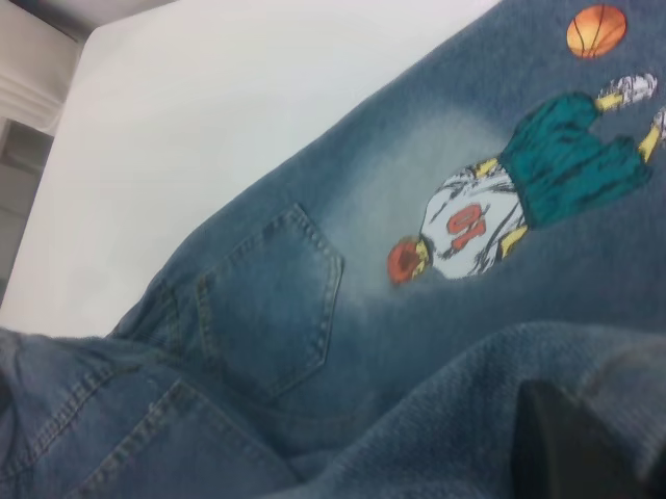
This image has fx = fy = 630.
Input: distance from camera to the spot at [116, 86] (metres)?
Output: 0.717
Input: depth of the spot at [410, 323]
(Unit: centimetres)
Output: 36.2
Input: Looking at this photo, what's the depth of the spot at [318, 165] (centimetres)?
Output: 44.7
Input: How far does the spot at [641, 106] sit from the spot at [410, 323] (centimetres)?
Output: 16.1
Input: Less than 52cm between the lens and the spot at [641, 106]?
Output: Yes.
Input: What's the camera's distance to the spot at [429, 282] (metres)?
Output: 0.360
